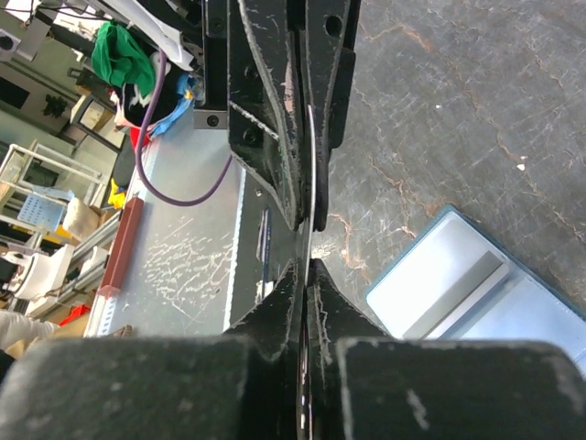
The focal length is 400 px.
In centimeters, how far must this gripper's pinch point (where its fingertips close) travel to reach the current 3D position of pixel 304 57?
8.0

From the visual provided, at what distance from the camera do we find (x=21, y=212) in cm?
304.6

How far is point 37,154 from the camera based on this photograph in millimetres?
4470

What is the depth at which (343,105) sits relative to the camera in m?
0.202

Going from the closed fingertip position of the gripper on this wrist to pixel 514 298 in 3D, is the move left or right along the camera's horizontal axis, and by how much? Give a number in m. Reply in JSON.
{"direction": "right", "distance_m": 0.132}

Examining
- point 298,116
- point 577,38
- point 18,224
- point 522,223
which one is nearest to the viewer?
point 298,116

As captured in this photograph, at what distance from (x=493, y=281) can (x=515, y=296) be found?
0.016 m

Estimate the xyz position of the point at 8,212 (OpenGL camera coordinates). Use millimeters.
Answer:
(-2881, 79, -4116)

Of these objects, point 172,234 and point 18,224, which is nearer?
point 172,234

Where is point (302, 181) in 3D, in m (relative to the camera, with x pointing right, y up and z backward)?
(0.004, 0.014, -0.139)

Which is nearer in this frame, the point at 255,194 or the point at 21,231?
the point at 255,194

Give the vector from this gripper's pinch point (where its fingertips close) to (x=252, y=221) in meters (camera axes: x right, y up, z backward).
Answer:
(-0.056, 0.016, -0.355)

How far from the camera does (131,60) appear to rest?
856 mm

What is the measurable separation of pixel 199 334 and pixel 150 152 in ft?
1.968

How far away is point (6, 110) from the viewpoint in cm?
475.9

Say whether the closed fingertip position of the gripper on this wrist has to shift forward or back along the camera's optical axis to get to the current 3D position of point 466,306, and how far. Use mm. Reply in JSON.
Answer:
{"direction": "forward", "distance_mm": 108}

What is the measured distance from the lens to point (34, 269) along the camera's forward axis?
0.938 meters

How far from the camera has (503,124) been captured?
305mm

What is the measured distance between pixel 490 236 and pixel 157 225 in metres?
0.599

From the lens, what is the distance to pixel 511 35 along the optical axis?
1.095 ft

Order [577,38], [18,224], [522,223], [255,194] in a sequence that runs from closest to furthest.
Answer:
[522,223] < [577,38] < [255,194] < [18,224]

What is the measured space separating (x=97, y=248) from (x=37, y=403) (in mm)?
929

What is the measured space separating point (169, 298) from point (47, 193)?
3195 millimetres

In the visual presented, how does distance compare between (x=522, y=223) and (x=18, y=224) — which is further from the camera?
(x=18, y=224)

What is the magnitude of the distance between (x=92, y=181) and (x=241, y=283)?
4.284 meters

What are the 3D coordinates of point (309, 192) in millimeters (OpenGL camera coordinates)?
(6, 9, -138)

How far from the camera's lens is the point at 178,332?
524 mm
